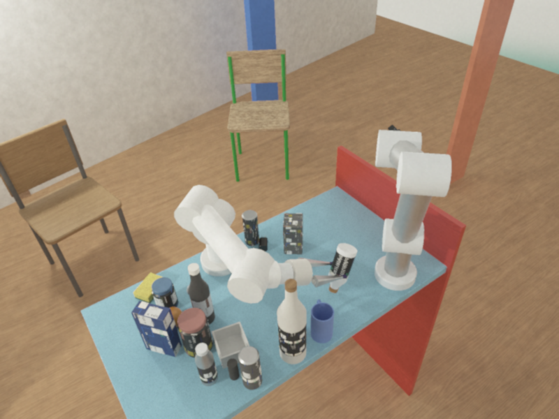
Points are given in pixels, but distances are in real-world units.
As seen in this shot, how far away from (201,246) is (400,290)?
1.695 metres

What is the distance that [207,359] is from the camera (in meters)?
1.123

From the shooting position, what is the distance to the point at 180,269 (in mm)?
1520

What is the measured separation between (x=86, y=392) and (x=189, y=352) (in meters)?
1.207

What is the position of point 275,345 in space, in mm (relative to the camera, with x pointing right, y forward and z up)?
(-11, 1280, -394)

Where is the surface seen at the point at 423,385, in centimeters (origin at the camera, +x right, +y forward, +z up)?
(68.0, 208.7, -83.2)

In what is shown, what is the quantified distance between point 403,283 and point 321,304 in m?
0.305

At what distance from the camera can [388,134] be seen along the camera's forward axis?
1.179m

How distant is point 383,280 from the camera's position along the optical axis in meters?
1.411

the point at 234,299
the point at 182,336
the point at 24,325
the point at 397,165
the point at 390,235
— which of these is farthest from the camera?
the point at 24,325

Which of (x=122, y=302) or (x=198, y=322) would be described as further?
(x=122, y=302)

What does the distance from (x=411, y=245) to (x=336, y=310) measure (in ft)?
0.999

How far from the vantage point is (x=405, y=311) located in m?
1.795

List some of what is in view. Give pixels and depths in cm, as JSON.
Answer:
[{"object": "bin", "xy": [229, 342], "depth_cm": 128.9}, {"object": "can", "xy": [250, 367], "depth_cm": 110.2}, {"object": "cylinder", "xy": [233, 369], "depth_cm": 116.5}, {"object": "bottle", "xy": [205, 365], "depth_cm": 112.6}]

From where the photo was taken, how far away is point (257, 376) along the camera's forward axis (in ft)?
3.752

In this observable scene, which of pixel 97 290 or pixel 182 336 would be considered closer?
pixel 182 336

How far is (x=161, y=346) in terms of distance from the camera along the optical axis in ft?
4.078

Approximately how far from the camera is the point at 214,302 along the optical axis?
55.39 inches
